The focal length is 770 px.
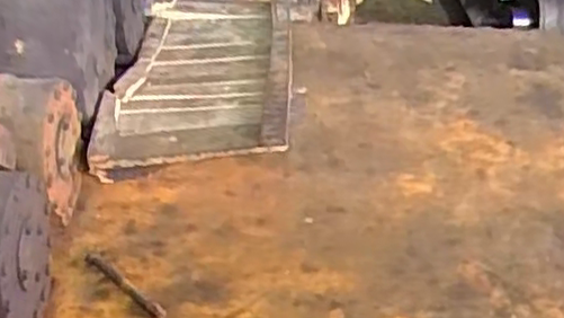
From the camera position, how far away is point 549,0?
2.574 meters

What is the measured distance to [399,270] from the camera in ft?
4.008

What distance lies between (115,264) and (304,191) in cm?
35.7

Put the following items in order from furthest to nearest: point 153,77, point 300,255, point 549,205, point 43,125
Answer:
1. point 153,77
2. point 549,205
3. point 300,255
4. point 43,125

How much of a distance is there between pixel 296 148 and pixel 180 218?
26.8cm

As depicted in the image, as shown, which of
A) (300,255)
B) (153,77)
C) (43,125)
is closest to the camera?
(43,125)

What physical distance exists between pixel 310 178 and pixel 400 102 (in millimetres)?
325

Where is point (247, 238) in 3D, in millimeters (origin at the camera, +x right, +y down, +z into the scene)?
(-57, 130, 1251)

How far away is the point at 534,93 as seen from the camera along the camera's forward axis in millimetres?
1650

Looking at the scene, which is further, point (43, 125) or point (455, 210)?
point (455, 210)

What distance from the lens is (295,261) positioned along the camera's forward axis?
1217mm

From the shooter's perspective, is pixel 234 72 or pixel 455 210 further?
pixel 234 72

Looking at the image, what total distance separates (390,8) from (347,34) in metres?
1.155

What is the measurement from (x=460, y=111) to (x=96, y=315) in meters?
0.829

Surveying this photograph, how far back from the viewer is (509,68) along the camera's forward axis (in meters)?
1.714

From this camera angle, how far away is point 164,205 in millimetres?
1313

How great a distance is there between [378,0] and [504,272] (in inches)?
66.74

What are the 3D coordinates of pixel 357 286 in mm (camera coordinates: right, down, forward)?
(117, 198, 1188)

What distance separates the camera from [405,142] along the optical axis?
1.468m

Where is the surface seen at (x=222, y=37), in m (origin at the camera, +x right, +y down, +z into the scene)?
(-0.124, -0.251, 1.601)

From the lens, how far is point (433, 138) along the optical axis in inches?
58.46

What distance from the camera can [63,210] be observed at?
1207 mm

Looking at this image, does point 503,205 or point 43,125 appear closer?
point 43,125
